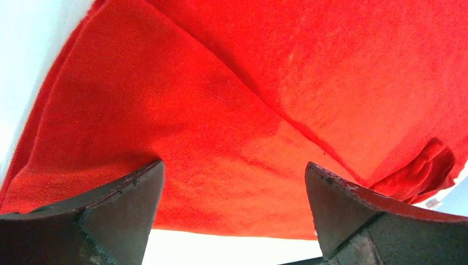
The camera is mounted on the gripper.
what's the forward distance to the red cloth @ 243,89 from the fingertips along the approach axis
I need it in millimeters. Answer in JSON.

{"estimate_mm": 30}

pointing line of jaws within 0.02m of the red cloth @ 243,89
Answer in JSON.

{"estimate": false}

